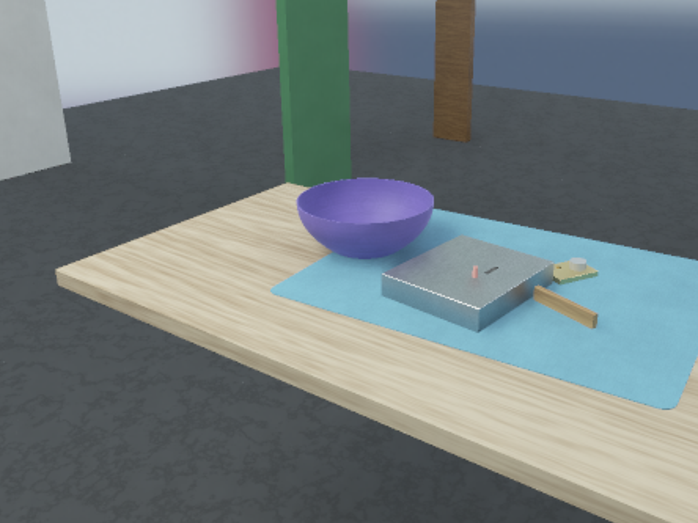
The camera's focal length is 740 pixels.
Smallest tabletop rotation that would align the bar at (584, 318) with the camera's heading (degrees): 32 degrees
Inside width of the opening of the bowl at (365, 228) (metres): 0.21 m
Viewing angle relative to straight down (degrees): 66 degrees
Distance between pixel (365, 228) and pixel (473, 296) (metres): 0.20 m
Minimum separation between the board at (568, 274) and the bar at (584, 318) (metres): 0.06 m
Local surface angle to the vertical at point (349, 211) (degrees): 40 degrees
